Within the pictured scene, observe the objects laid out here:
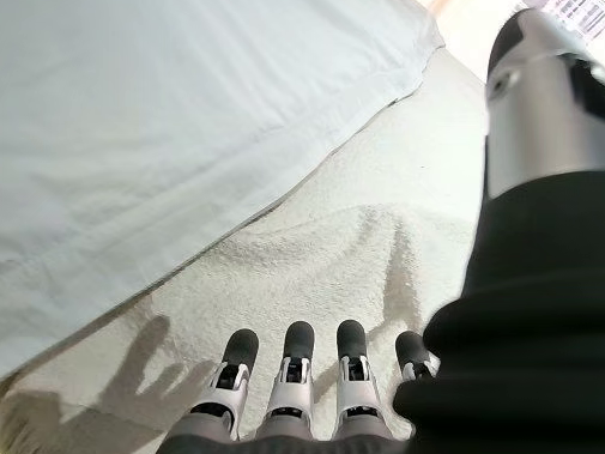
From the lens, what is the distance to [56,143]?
267 mm

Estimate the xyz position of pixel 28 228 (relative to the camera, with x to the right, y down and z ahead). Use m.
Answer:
(-0.181, 0.001, 0.253)

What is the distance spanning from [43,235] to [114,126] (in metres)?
0.090

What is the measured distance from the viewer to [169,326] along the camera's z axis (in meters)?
0.278

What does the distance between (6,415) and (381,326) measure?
0.288 m

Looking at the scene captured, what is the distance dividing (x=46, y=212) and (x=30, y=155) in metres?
0.041

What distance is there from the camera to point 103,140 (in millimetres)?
275

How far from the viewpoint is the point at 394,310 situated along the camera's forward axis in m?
0.295

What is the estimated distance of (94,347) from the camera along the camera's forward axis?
0.918 ft

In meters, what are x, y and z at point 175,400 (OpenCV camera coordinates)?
(-0.094, 0.130, 0.274)

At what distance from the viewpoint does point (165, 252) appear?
10.48 inches

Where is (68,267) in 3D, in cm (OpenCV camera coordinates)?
(-15.6, 2.8, 25.3)

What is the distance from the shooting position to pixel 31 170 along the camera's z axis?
26.0 cm

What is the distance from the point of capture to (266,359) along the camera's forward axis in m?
0.276

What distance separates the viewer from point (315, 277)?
11.71 inches

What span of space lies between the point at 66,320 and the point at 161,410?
0.306 feet

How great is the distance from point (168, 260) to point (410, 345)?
0.192m

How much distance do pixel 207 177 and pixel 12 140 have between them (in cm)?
12.6
